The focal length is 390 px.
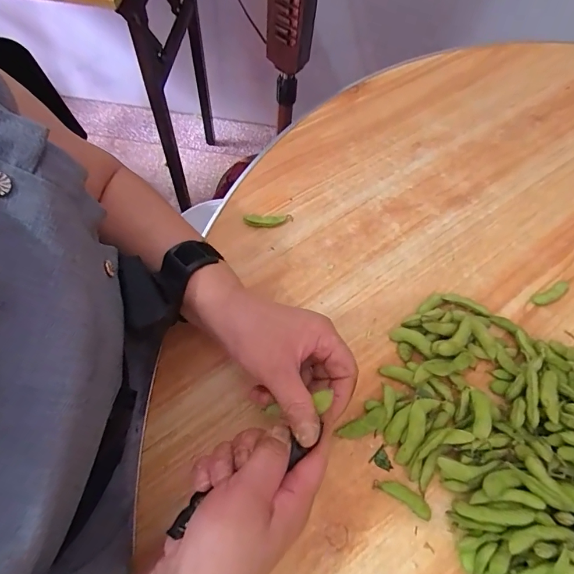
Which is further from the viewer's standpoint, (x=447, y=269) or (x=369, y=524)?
(x=447, y=269)

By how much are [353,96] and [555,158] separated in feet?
0.902

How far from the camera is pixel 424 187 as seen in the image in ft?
1.550

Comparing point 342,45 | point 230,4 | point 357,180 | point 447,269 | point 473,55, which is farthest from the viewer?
point 342,45

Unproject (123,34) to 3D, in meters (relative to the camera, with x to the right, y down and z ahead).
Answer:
(-0.571, -0.880, 1.358)

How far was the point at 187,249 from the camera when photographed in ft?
1.054

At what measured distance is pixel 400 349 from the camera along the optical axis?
0.377 meters

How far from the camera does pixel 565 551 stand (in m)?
0.271

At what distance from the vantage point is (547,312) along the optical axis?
1.330ft

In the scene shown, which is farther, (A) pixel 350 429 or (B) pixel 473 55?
(B) pixel 473 55

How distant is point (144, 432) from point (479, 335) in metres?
0.320

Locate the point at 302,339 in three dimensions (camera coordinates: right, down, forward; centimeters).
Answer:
(1.1, 3.7, 27.9)

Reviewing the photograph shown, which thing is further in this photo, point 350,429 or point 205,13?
point 205,13

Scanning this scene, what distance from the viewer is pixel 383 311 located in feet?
1.298

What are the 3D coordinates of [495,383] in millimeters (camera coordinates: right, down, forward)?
(195, 91, 366)

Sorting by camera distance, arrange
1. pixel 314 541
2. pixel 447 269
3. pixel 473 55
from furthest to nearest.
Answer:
pixel 473 55, pixel 447 269, pixel 314 541

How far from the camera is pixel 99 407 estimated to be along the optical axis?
24.0 centimetres

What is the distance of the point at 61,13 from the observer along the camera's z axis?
1.332m

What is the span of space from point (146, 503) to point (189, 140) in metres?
1.483

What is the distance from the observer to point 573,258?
0.439 m

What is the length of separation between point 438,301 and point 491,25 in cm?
136.1

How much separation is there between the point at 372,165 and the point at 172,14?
89.6 centimetres
